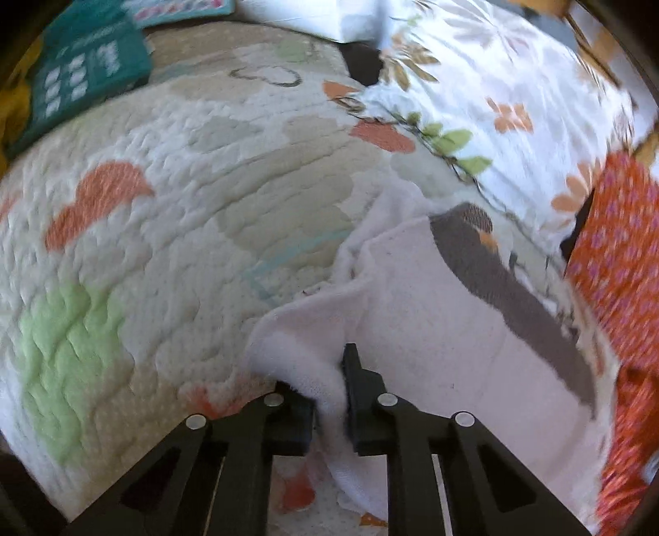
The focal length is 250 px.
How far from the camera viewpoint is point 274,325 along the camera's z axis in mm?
97

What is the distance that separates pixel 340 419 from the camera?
8.2 centimetres

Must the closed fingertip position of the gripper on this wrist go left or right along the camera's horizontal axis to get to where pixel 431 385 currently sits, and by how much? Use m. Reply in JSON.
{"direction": "right", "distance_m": 0.063}

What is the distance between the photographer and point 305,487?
89 mm

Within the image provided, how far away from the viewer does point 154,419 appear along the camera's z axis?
8.1 cm

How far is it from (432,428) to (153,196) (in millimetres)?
193

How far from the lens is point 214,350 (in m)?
0.110

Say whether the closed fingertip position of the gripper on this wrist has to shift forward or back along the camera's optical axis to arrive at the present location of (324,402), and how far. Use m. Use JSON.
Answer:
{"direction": "back", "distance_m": 0.046}

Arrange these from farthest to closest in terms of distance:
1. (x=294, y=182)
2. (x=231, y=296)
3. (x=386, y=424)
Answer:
(x=294, y=182) > (x=231, y=296) > (x=386, y=424)

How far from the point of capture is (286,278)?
0.146 metres

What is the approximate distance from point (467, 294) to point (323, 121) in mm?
236

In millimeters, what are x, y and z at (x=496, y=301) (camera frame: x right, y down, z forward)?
(149, 15, 184)

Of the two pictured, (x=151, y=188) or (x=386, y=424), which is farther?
(x=151, y=188)

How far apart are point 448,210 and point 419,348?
173mm

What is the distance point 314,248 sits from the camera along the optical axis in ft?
0.539

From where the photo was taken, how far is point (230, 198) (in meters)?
0.157

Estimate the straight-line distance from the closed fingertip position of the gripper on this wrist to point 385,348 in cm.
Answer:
3.3

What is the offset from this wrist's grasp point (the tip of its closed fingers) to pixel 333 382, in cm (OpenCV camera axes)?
(0.2, 0.0, -4.2)

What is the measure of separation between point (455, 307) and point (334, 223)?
0.353ft

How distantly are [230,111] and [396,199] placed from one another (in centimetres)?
19.2

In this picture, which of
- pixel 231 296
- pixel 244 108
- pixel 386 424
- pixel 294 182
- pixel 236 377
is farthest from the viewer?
pixel 244 108

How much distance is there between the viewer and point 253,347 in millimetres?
93

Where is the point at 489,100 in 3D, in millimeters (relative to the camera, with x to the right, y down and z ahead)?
(233, -259, 230)

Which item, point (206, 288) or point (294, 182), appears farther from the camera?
point (294, 182)

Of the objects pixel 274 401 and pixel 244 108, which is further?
pixel 244 108

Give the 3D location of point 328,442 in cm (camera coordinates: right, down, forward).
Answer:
(0.1, 6.2, 8.6)

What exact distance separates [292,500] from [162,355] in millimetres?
91
